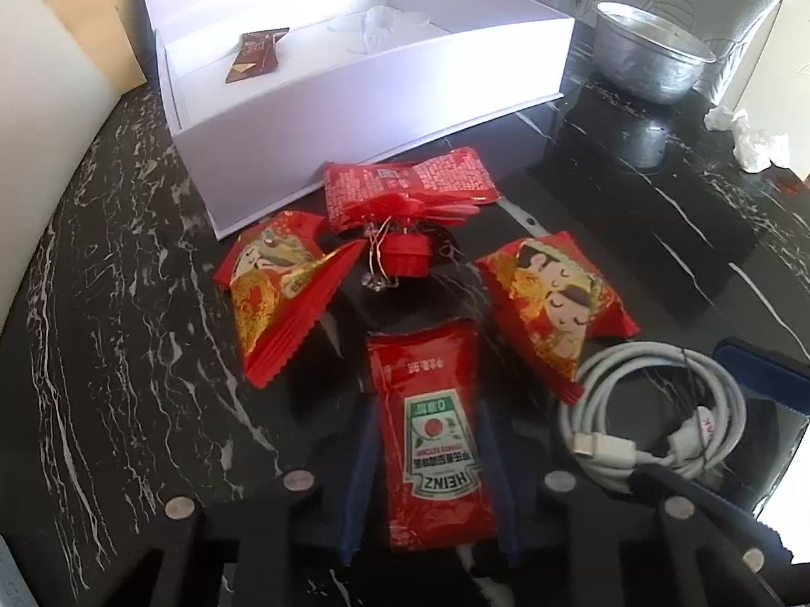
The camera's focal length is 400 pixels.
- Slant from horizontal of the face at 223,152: 90°
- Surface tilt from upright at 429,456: 79°
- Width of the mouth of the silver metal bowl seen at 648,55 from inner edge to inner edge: 4 in
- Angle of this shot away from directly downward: 30°
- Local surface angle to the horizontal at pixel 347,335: 0°
